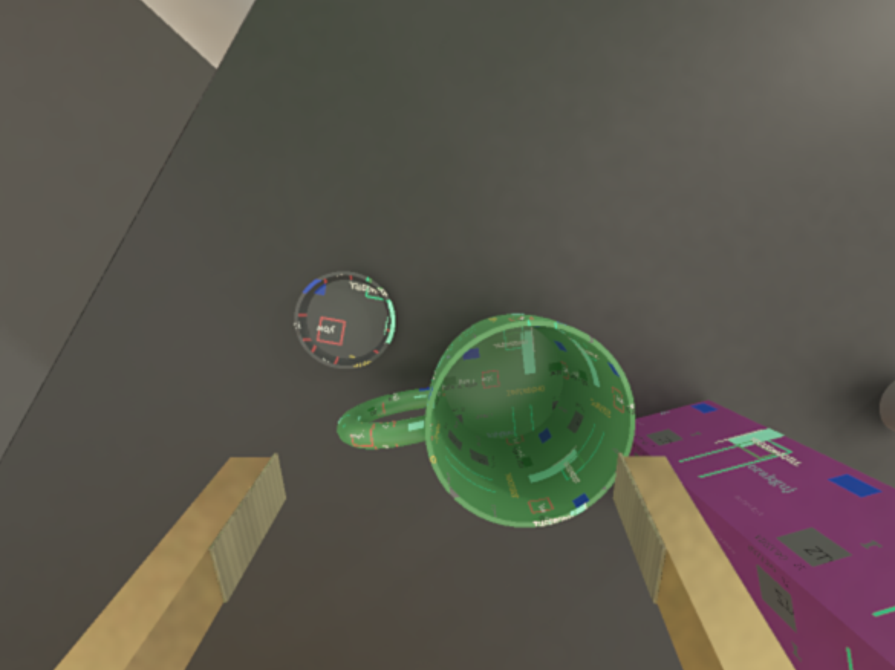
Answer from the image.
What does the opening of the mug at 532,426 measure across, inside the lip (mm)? 78 mm.
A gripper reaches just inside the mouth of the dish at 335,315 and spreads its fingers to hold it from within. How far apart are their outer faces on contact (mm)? 47 mm.
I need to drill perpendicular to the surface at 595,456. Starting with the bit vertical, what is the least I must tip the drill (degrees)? 88 degrees.
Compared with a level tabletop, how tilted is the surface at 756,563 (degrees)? 90 degrees.
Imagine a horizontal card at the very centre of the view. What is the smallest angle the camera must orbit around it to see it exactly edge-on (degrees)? 82 degrees.
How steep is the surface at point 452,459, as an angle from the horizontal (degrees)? 87 degrees.
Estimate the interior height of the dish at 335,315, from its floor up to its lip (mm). 6 mm.
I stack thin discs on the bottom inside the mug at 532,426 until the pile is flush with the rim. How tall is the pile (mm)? 72 mm.
